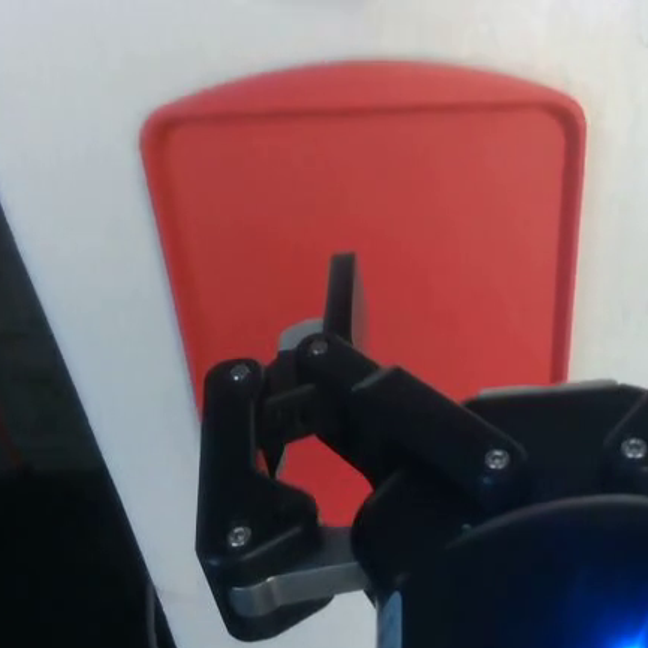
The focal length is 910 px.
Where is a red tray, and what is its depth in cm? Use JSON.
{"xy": [359, 226], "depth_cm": 57.5}
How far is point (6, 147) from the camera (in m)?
0.553
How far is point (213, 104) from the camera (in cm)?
51.3
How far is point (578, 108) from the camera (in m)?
0.517
